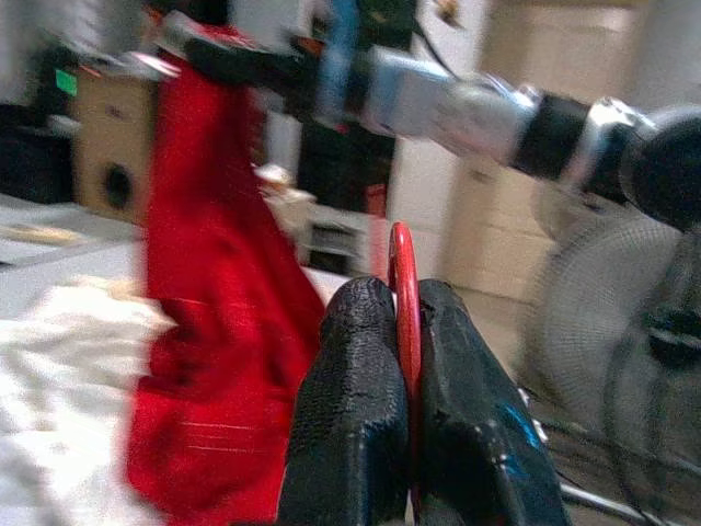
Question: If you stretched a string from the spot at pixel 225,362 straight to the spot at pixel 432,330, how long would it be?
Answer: around 11.3 inches

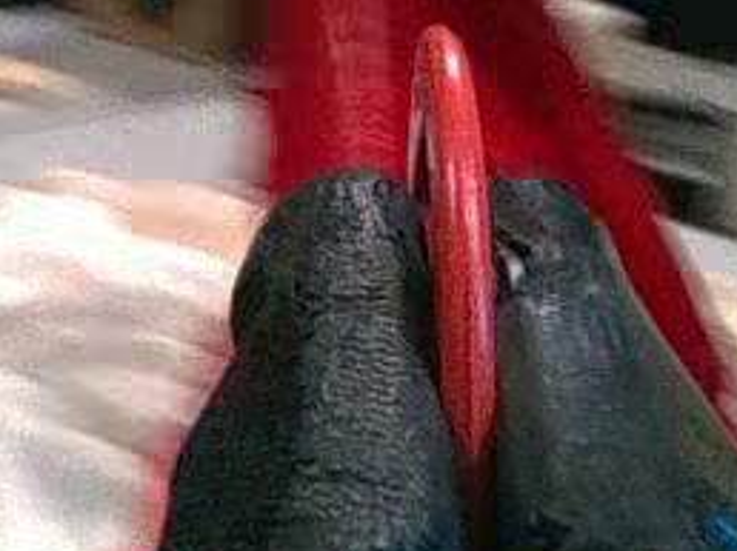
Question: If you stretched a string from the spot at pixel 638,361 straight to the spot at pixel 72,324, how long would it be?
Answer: around 17.3 inches

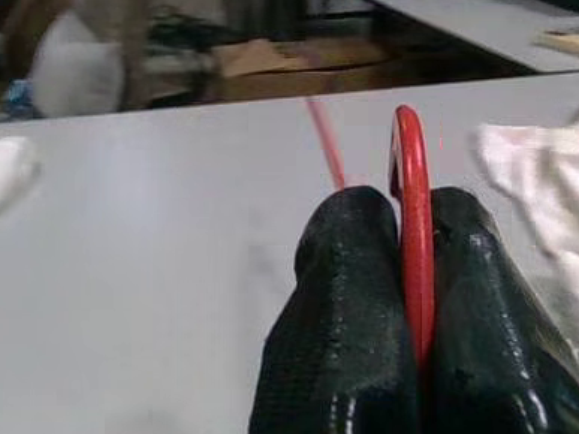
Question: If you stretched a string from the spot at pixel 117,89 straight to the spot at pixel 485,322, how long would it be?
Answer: around 47.9 inches

